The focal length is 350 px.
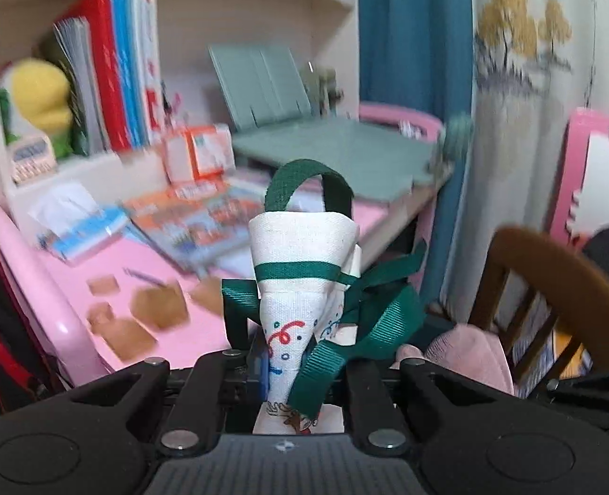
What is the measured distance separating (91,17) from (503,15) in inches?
40.14

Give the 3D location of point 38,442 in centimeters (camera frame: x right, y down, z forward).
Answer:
(-4.9, 3.7, 4.4)

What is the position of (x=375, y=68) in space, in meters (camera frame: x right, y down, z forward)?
(0.245, -0.598, 1.064)

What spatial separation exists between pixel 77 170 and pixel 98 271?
0.195 metres

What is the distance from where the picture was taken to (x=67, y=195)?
405mm

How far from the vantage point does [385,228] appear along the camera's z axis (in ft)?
1.916

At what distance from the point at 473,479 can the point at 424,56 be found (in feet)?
3.874

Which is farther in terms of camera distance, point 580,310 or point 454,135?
point 454,135

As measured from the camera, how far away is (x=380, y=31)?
98.4 cm

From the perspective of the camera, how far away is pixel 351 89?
113.2 cm

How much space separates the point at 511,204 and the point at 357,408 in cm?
117.7

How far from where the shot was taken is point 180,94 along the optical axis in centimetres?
76.2

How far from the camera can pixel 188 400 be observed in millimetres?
71

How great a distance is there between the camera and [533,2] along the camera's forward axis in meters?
0.684

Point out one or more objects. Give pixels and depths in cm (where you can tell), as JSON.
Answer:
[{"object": "grey-green folding board", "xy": [335, 149], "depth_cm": 70.2}, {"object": "white cloth bag", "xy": [302, 258]}, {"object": "pink desk", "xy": [66, 286]}, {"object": "wooden chair", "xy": [571, 276], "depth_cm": 33.4}]

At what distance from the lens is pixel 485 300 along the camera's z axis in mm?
494

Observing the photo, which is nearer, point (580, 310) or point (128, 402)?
point (128, 402)

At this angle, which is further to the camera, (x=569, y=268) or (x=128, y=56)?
(x=128, y=56)
